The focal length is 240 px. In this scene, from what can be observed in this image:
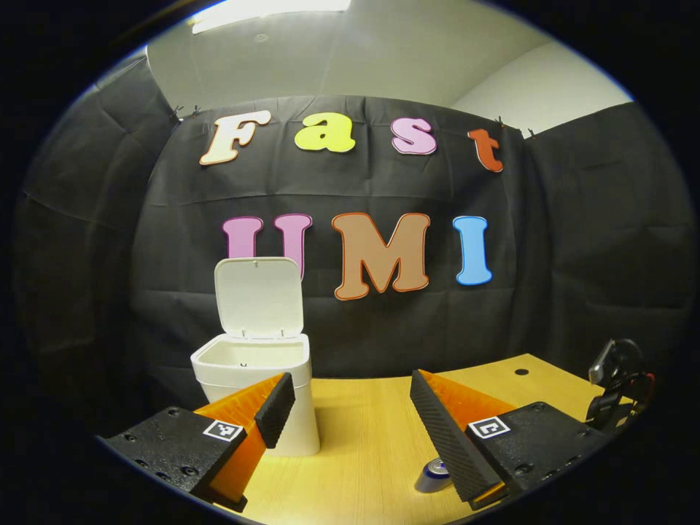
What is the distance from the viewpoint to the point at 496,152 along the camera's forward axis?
73.4 centimetres

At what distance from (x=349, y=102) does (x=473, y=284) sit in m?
0.954

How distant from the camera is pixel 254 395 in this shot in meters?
0.103

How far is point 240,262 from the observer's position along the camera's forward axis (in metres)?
0.426

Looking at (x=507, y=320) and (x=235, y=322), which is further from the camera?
(x=507, y=320)

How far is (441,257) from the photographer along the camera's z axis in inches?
28.52

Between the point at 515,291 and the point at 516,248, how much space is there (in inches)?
7.29

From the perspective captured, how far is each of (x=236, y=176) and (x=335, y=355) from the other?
0.781 metres

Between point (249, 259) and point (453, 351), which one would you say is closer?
point (249, 259)

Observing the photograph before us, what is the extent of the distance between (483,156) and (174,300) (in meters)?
1.325

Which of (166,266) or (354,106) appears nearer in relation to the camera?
(166,266)

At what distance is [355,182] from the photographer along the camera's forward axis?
0.724 meters

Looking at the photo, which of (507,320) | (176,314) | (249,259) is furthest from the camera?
(507,320)

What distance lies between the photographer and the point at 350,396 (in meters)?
0.545

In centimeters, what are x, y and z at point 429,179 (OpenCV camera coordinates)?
(27.5, -32.9, 72.6)

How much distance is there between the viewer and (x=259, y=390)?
4.32 inches

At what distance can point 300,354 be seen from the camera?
1.420ft

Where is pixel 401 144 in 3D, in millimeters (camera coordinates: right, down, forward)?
(189, -500, 736)

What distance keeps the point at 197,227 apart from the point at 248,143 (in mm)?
405

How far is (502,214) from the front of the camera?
2.367 ft

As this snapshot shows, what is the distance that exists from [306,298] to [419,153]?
703 mm

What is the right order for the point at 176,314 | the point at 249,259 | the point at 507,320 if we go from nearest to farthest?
1. the point at 249,259
2. the point at 176,314
3. the point at 507,320

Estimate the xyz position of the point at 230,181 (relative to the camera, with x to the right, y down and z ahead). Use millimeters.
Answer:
(-419, -321, 686)
